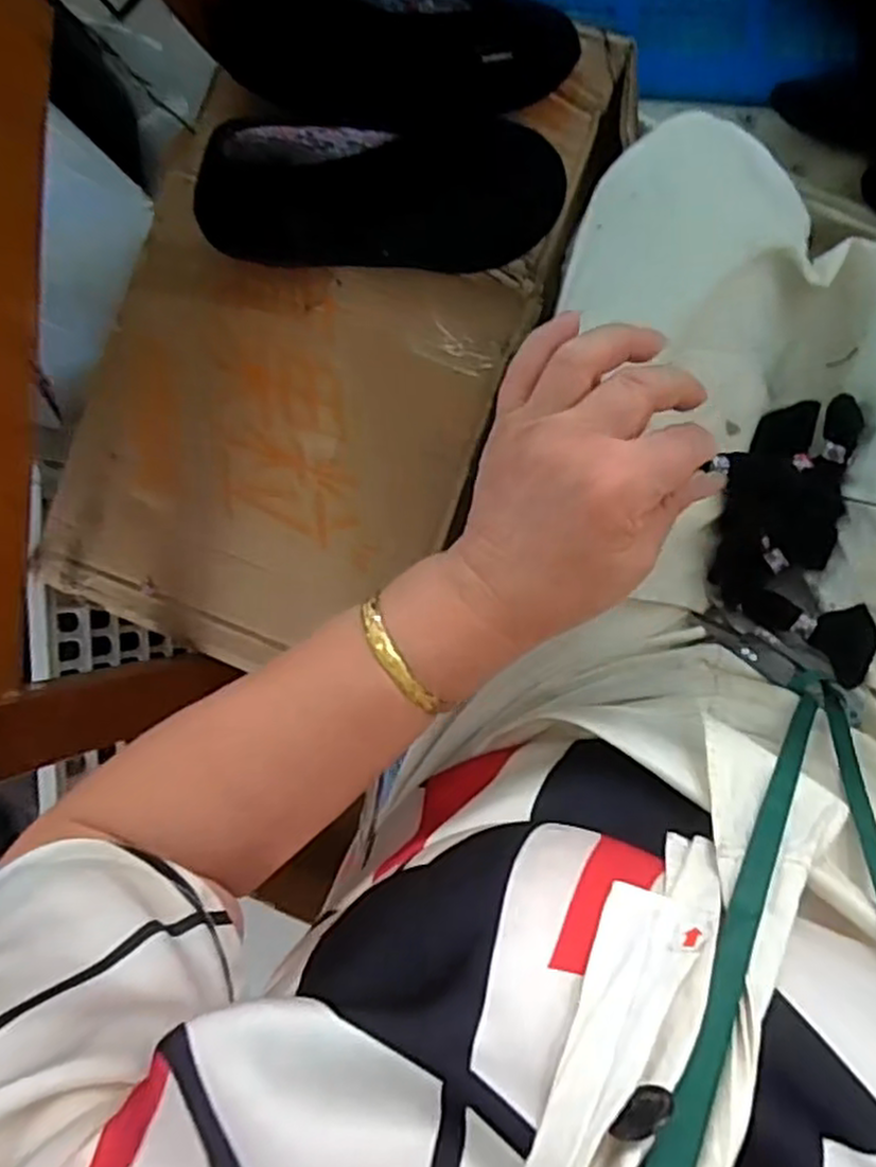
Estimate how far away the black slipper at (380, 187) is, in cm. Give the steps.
Edge pixels: (194, 198), (565, 196)
Physical size across the line of sight ≈ 26.4 cm
Size in the image = √((565 - 194)² + (198 - 196)²) = 371 px
Focal length ≈ 770 px
Distance = focal length · physical size / size in the image = 770 · 26.4 / 371 = 54.8 cm
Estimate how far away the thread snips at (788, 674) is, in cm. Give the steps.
Edge pixels: (692, 615), (862, 704)
Physical size across the line of sight ≈ 10.2 cm
Size in the image = √((862 - 692)² + (704 - 615)²) = 192 px
Distance = focal length · physical size / size in the image = 770 · 10.2 / 192 = 40.9 cm
